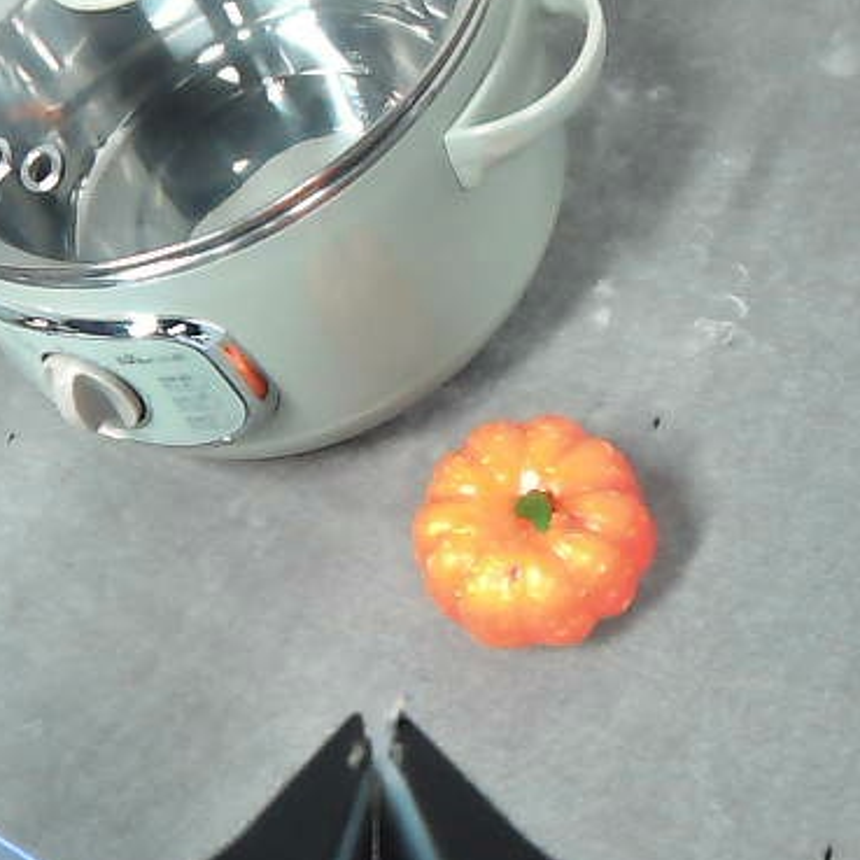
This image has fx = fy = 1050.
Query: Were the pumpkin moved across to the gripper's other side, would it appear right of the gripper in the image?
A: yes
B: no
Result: B
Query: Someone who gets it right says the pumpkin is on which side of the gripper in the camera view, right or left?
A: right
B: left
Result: A
